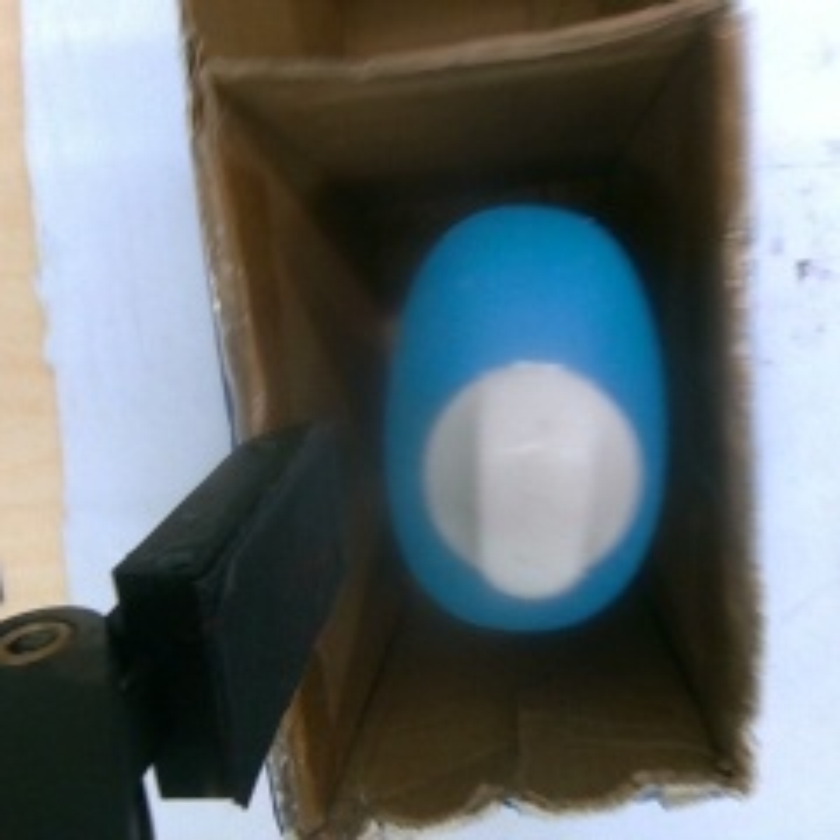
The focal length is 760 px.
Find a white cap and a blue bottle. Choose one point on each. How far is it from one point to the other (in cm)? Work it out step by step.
White cap: at (530, 477), depth ≈ 13.1 cm
Blue bottle: at (530, 330), depth ≈ 14.7 cm
Gap across the image ≈ 2.7 cm
Depth gap = 14.7 - 13.1 = 1.6 cm
Straight-line distance = √(gap across the image² + depth gap²) = √(2.7² + 1.6²) = 3.1 cm
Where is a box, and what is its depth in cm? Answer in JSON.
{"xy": [285, 225], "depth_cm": 17.9}
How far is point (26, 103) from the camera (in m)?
0.30
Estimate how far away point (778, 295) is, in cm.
31.2
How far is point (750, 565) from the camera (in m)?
0.15
